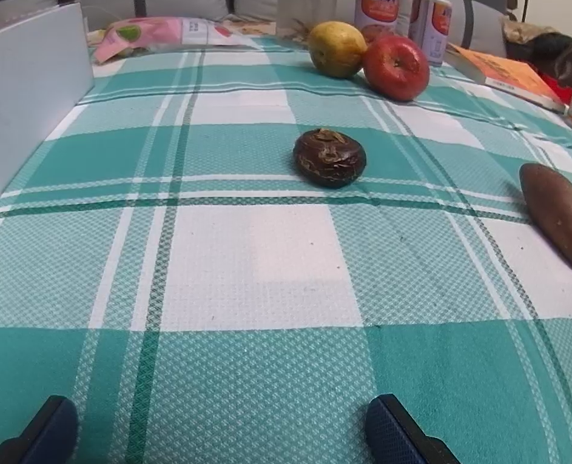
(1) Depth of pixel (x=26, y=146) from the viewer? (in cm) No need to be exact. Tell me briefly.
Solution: 22 cm or so.
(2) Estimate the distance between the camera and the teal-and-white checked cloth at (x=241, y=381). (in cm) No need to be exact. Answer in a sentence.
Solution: It's about 11 cm away.
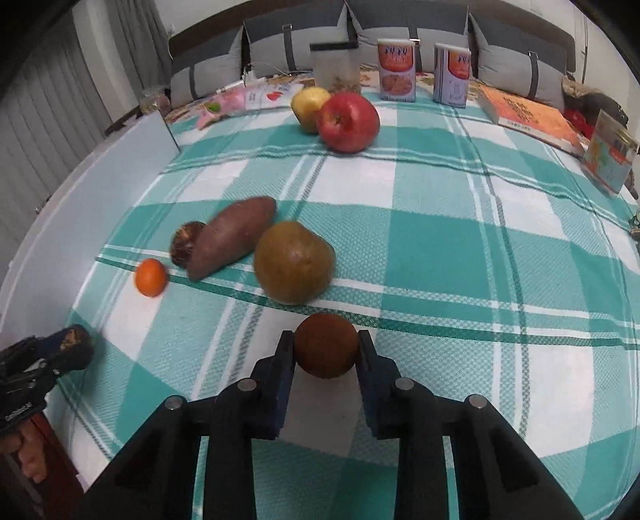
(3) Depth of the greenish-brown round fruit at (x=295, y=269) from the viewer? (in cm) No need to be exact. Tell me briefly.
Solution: 13 cm or so.
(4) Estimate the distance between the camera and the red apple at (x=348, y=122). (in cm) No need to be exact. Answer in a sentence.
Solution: It's about 21 cm away.
